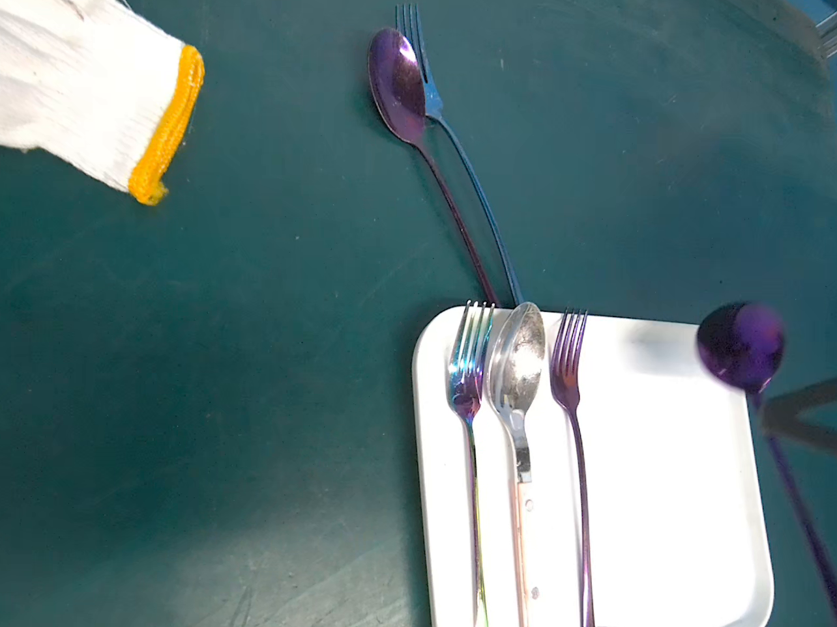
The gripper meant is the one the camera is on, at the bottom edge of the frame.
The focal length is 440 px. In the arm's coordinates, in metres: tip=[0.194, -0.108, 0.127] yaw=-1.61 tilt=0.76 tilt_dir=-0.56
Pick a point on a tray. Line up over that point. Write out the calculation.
Tray: pixel (675, 508)
Spot straight below the gripper: (270, 536)
Error right in the picture ≈ 0.284 m
Error up in the picture ≈ -0.002 m
Picture right, in the arm's axes = (cos(yaw), sin(yaw)) = (cos(-1.61), sin(-1.61)) = (-0.039, -0.999)
Picture up, in the arm's axes = (-sin(yaw), cos(yaw)) = (0.999, -0.039)
Move = error right × picture right + error up × picture up = 0.284 × (-0.039, -0.999) + (-0.002) × (0.999, -0.039) = (-0.013, -0.284) m
Goal = tip + move = (0.194, -0.108) + (-0.013, -0.284) = (0.181, -0.392) m
Length of the move = √((-0.013)² + (-0.284)²) = 0.284 m
Lined up before the move (within 0.02 m)? 0.284 ≥ 0.02, so no
